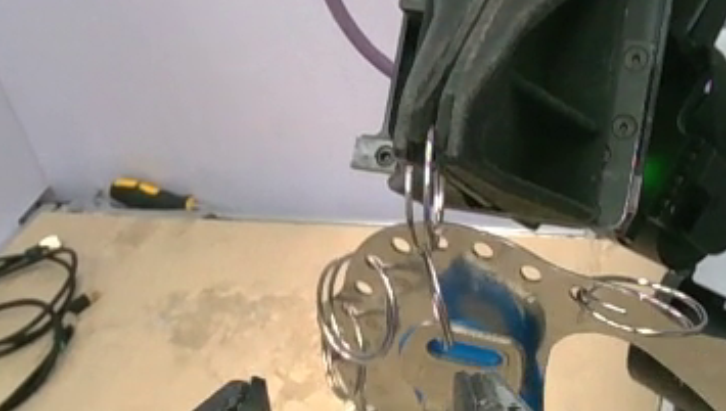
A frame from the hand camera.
**Question:** In this picture, how far from the camera is the surface at (223, 401)?
**Answer:** About 12.8 cm

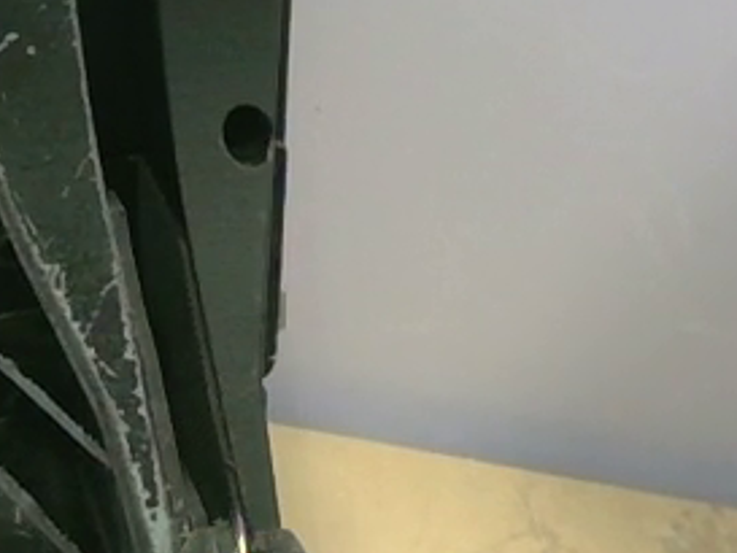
**Question:** In this picture, how far from the camera is the surface at (244, 144)?
**Answer:** About 17.9 cm

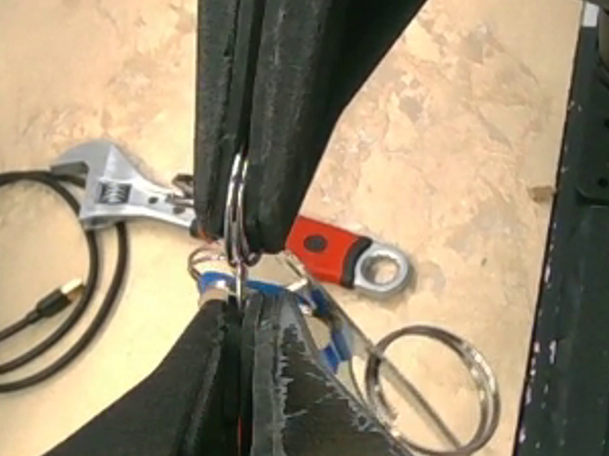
**Question:** In this picture, how far from the camera is the surface at (131, 196)?
**Answer:** About 56.8 cm

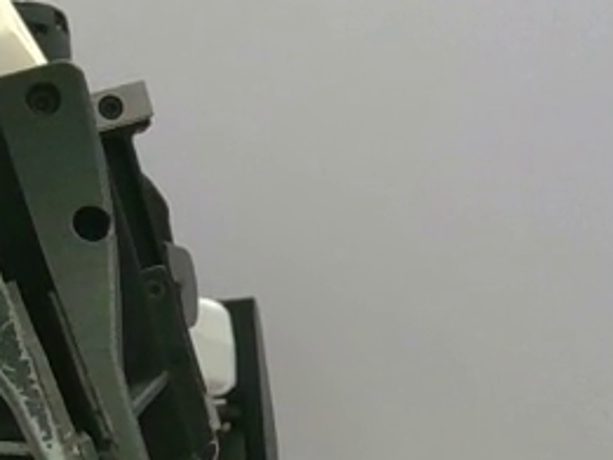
**Question:** In this picture, how far from the camera is the surface at (562, 296)?
**Answer:** About 76.9 cm

